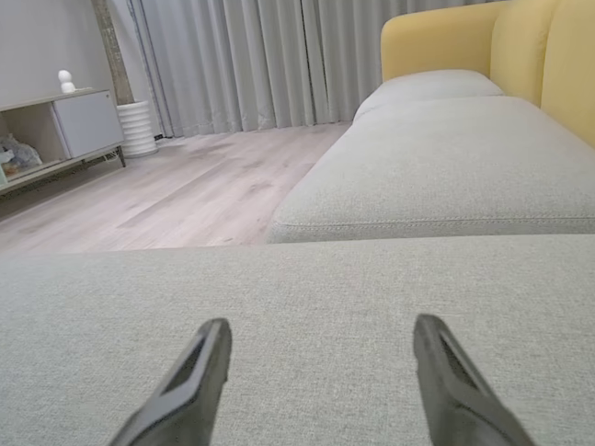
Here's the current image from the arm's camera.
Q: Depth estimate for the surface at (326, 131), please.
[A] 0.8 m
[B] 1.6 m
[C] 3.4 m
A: C
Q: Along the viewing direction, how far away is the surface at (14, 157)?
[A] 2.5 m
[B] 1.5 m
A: A
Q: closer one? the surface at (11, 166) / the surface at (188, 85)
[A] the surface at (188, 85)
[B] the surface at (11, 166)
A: B
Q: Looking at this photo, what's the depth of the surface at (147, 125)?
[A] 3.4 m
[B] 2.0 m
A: A
